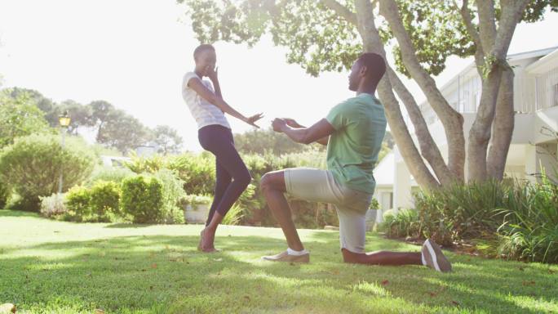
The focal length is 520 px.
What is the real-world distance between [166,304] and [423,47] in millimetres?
13600

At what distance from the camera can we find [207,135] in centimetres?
496

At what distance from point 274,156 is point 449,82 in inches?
333

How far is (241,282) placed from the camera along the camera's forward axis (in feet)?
10.8

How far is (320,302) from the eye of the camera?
275 cm

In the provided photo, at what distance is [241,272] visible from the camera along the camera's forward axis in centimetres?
371

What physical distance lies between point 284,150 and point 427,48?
148 feet

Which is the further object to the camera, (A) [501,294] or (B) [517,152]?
(B) [517,152]

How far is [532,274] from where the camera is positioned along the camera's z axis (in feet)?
14.1

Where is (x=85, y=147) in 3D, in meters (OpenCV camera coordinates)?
(-7.80, -0.38, 20.84)

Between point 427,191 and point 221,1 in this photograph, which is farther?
point 221,1

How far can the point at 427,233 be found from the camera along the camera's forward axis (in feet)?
24.8

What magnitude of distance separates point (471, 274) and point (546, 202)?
236 centimetres

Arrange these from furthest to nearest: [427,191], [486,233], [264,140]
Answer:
[264,140]
[427,191]
[486,233]

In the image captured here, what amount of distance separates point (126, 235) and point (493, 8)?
8050mm

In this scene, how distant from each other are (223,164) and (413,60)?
6592 millimetres

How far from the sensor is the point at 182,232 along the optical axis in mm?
8398

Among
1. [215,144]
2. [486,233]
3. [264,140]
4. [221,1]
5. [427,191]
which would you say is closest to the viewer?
[215,144]

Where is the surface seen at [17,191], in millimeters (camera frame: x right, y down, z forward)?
(-9433, 1251, 18688)

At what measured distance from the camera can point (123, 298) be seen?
2.81 m

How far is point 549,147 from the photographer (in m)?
16.9

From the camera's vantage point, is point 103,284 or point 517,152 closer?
point 103,284

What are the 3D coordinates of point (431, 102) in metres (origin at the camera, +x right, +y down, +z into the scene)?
(3.02, -1.08, 10.29)
